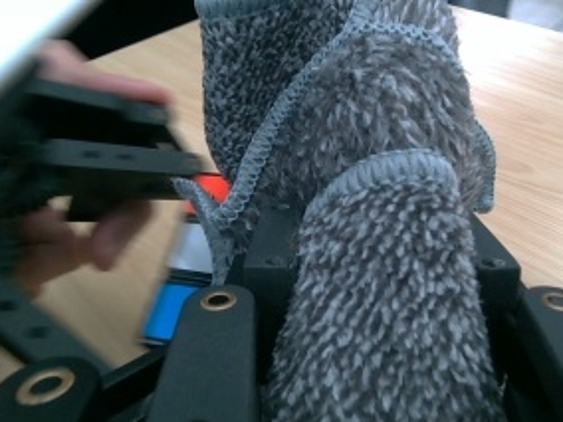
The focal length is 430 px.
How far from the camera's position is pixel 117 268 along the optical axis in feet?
0.860

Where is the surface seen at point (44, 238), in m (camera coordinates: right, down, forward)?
(-0.085, 0.010, 0.165)

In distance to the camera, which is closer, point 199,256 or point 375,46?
point 375,46

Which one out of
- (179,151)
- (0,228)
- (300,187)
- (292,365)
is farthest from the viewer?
(179,151)

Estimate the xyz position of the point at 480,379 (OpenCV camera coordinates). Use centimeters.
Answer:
(2.8, 2.3, 5.7)

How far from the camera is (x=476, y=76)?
38.0cm

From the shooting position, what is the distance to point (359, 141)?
0.075 meters

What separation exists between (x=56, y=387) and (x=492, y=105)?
36.7 cm

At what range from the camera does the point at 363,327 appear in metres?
0.059

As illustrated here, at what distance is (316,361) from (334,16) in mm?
70

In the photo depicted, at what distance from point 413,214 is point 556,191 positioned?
10.11 inches

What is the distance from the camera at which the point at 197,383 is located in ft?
0.178

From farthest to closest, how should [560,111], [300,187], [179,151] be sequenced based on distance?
[560,111]
[179,151]
[300,187]

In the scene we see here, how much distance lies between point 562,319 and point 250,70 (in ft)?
0.257

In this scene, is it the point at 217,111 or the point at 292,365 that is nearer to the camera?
the point at 292,365

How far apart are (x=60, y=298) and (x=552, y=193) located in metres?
0.305

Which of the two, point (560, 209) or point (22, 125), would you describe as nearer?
point (22, 125)

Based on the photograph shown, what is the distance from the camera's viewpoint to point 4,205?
128mm

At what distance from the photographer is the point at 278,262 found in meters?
0.074

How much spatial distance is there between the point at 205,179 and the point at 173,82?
303 millimetres

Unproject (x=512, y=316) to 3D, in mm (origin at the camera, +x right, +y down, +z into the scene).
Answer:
(40, 18, 71)

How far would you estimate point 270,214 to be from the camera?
0.090 m

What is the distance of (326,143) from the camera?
80 mm
